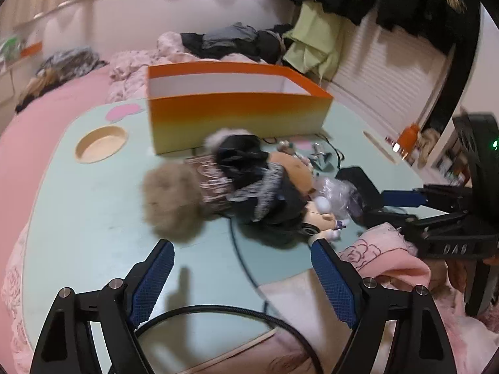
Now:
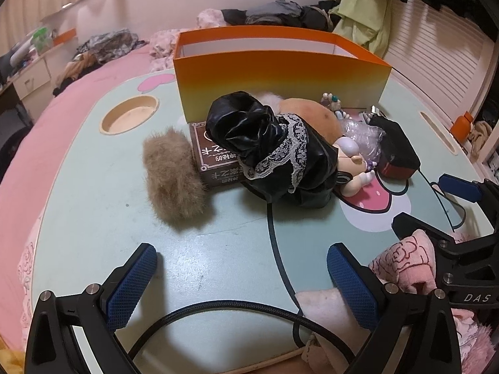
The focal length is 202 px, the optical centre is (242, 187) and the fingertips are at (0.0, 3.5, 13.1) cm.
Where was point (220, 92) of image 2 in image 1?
[189, 127]
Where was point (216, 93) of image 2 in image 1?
[185, 128]
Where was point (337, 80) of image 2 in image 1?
[284, 113]
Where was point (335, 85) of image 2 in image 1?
[282, 118]
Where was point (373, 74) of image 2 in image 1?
[317, 106]
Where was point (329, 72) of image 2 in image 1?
[277, 108]
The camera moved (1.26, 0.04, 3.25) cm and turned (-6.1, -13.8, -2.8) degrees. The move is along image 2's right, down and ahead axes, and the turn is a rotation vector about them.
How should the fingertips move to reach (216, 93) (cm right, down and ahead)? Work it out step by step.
Same point in image 1: (185, 128)
Lens distortion: too large to triangulate
Depth by eye ≈ 16.0 cm
Right of the camera ≈ -2.3 cm
Down from the camera ≈ -8.1 cm
Offset = (right, down, depth) - fingertips = (-2.3, -8.1, 16.0) - (0.0, 3.5, 13.1) = (-2.3, -11.6, 2.9) cm
Between the fingers? no
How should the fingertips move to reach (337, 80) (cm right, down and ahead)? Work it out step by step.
Same point in image 1: (284, 113)
Lens distortion: too large to triangulate
Depth by eye ≈ 16.6 cm
Right of the camera ≈ 9.6 cm
Down from the camera ≈ -10.8 cm
Offset = (right, down, depth) - fingertips = (9.6, -10.8, 16.6) - (0.0, 3.5, 13.1) = (9.6, -14.3, 3.5) cm
Between the fingers? no
